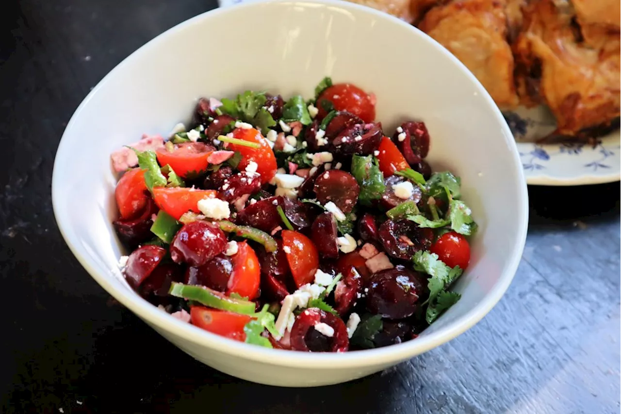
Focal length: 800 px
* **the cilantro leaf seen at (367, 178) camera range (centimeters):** 36.2
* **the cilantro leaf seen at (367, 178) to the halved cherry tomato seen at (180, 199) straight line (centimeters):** 8.5
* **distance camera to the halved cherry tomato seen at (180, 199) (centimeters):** 33.5
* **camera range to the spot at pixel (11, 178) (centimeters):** 41.9
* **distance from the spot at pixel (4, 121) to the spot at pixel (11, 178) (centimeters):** 4.4
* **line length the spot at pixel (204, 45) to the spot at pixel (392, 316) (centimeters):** 15.8
